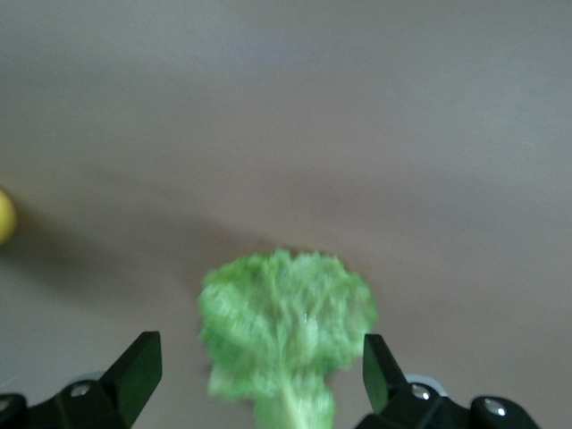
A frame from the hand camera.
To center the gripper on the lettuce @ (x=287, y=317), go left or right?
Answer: right
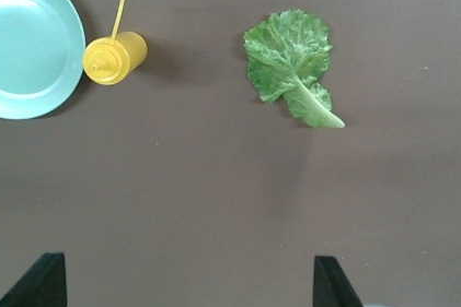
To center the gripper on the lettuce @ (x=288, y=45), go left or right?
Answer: right
